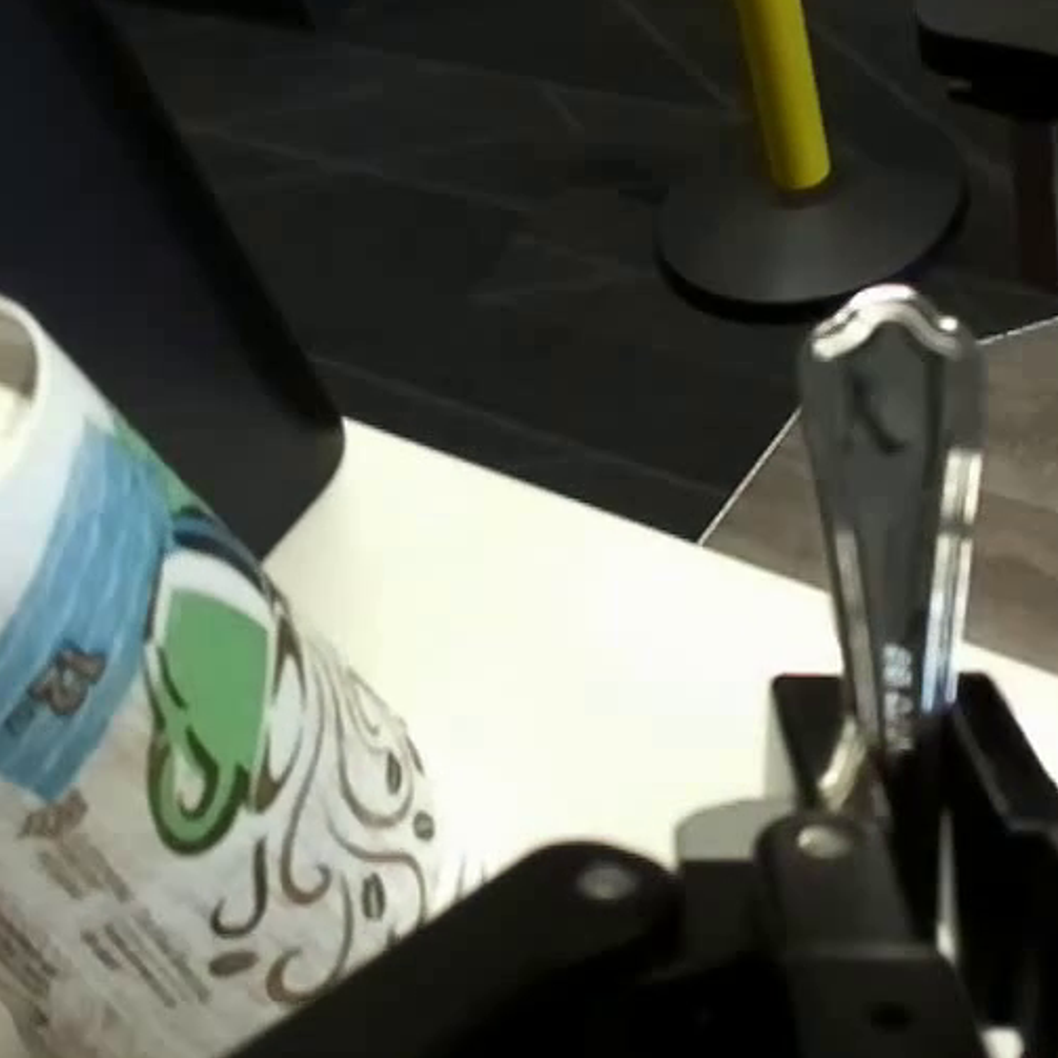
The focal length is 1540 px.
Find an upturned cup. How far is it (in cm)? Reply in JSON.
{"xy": [165, 684], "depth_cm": 20.7}
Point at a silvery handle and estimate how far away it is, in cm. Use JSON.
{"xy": [894, 453], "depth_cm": 16.1}
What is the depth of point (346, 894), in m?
0.242
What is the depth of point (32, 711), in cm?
19.5
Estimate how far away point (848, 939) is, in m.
0.109
